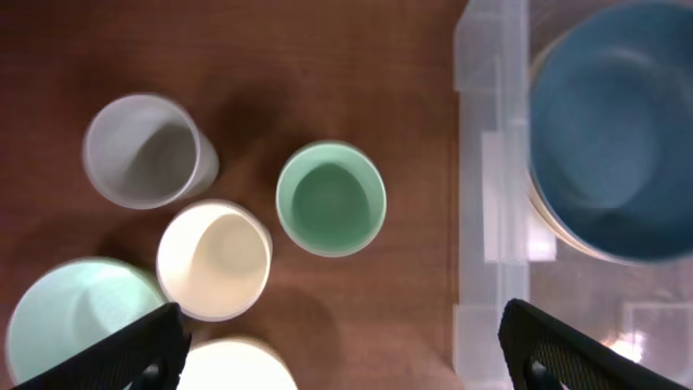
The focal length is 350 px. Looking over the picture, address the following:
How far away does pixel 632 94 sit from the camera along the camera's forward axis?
0.320 metres

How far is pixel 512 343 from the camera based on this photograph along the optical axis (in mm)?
90

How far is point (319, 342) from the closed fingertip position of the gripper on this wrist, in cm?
25.3

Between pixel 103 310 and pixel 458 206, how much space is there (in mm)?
339

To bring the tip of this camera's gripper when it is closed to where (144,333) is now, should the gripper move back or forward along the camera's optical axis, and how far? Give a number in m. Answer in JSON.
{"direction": "back", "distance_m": 0.019}

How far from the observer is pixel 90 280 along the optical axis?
1.003 feet

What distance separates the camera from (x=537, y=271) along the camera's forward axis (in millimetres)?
340

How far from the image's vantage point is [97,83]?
1.057ft

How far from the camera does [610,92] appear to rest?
12.56 inches

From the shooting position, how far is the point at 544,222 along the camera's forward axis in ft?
1.105

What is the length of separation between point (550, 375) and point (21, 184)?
1.370 feet

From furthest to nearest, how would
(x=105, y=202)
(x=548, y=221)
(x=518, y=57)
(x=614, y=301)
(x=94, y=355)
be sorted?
(x=614, y=301) > (x=105, y=202) > (x=548, y=221) > (x=518, y=57) > (x=94, y=355)

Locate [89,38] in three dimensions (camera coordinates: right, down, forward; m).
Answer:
(-0.240, -0.147, 0.323)

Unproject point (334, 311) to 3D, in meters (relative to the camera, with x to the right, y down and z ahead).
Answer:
(-0.013, 0.107, 0.328)

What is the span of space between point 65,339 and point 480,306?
0.374 metres

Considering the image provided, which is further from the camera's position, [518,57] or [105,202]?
[105,202]

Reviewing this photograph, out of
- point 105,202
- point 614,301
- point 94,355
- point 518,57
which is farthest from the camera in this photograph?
point 614,301

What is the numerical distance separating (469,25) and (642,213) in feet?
0.758

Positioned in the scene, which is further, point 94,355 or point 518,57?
point 518,57

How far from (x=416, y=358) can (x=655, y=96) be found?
326 millimetres

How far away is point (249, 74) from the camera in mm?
331

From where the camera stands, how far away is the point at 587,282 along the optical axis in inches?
13.48

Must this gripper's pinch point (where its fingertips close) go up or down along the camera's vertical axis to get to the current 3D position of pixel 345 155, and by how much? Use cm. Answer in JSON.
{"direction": "up", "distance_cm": 6.4}

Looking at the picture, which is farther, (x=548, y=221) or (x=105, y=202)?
(x=105, y=202)

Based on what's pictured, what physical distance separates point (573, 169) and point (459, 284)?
0.148 metres

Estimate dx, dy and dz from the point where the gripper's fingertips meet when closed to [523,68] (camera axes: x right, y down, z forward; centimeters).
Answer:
(10.3, -10.8, 10.8)

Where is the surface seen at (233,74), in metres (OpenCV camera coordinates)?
(-0.108, -0.115, 0.330)
